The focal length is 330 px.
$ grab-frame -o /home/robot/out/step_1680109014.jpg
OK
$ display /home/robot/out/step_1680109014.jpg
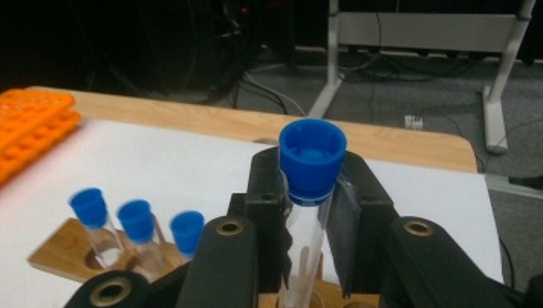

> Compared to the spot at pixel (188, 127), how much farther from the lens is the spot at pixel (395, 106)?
roughly 110 centimeters
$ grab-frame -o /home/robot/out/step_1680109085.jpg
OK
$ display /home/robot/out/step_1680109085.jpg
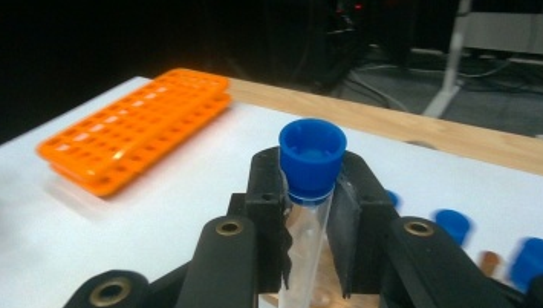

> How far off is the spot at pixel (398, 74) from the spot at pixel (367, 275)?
roughly 201 centimeters
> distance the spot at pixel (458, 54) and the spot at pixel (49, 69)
roughly 161 centimeters
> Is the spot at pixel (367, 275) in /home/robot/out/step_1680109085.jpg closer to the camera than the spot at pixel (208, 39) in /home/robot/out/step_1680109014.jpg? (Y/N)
Y
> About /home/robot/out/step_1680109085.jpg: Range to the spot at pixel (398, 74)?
roughly 190 centimeters
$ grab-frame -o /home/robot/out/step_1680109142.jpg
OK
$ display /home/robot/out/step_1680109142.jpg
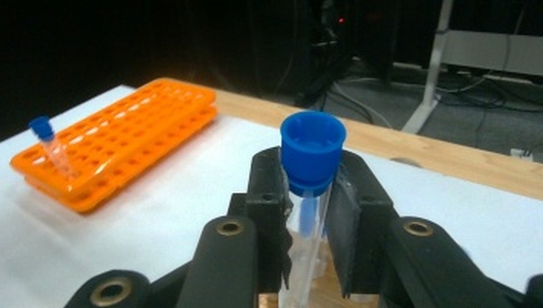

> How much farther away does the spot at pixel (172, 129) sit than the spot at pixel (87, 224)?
roughly 9 centimeters
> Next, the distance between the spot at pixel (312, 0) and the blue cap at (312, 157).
roughly 195 centimeters
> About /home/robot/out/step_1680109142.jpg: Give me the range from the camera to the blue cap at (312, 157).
roughly 7 centimeters
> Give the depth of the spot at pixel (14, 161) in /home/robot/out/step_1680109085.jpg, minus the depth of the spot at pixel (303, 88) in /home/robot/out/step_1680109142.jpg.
-122 centimeters
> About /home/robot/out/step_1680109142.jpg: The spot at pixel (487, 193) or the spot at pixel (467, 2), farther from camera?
the spot at pixel (467, 2)
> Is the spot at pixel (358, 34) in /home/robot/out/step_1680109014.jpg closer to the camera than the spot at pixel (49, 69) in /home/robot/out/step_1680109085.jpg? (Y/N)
N
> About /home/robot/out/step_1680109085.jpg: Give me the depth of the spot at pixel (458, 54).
roughly 148 centimeters
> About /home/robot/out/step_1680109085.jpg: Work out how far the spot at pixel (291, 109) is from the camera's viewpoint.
roughly 53 centimeters
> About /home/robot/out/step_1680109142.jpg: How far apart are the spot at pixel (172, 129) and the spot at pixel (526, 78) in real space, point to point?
roughly 204 centimeters
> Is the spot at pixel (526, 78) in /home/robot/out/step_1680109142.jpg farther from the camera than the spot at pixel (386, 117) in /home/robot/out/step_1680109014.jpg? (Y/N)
Y
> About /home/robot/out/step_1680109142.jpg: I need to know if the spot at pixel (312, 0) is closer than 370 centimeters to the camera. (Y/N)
Y
